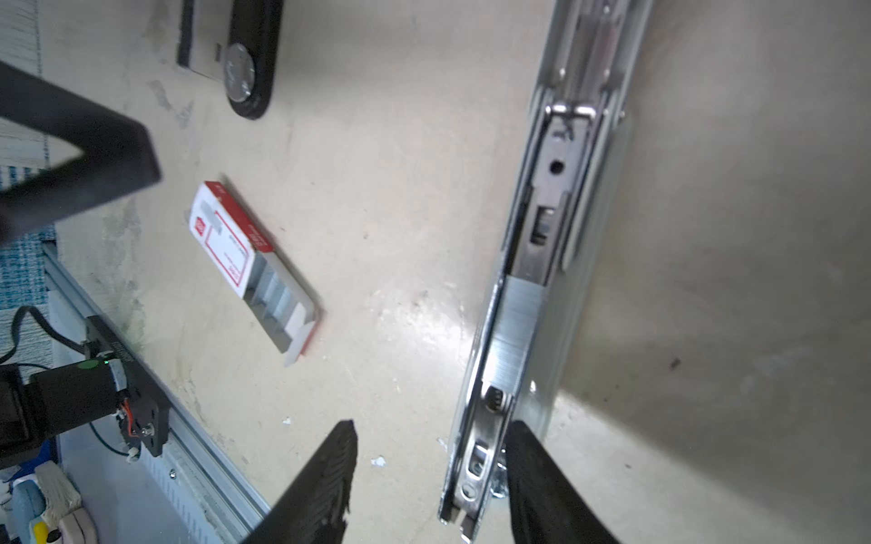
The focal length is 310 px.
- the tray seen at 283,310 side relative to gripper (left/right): Left
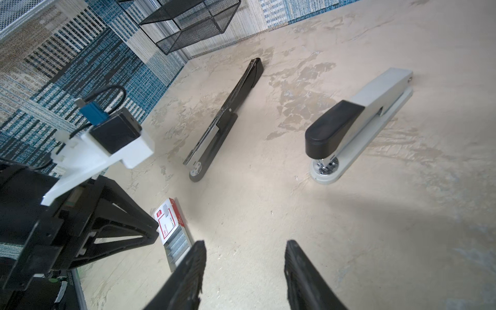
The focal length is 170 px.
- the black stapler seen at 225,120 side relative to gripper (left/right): Left
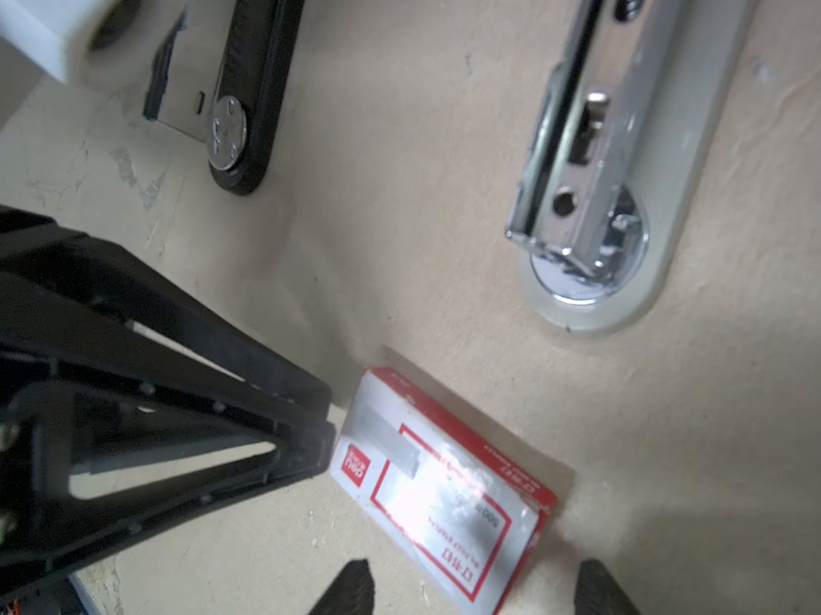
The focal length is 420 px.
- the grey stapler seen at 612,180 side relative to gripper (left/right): Right
